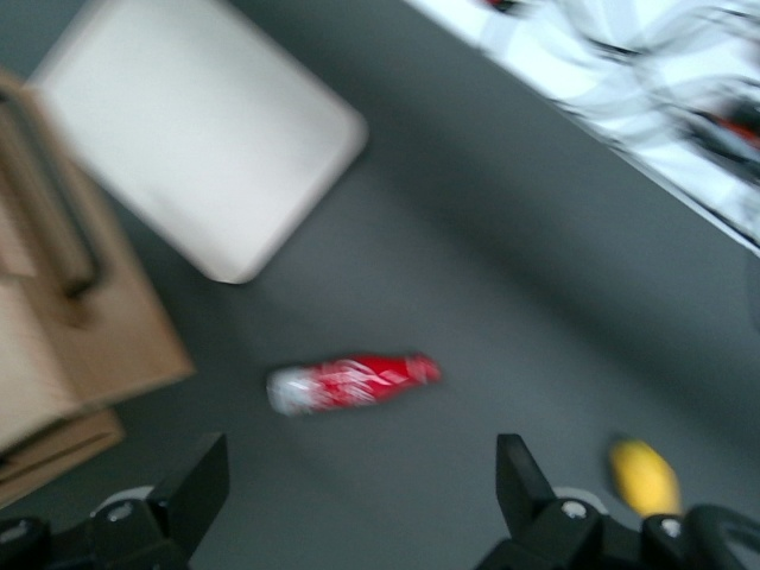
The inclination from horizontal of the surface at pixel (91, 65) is 0 deg.
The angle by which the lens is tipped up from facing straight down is 5 deg.
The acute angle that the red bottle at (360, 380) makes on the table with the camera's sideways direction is 11 deg.
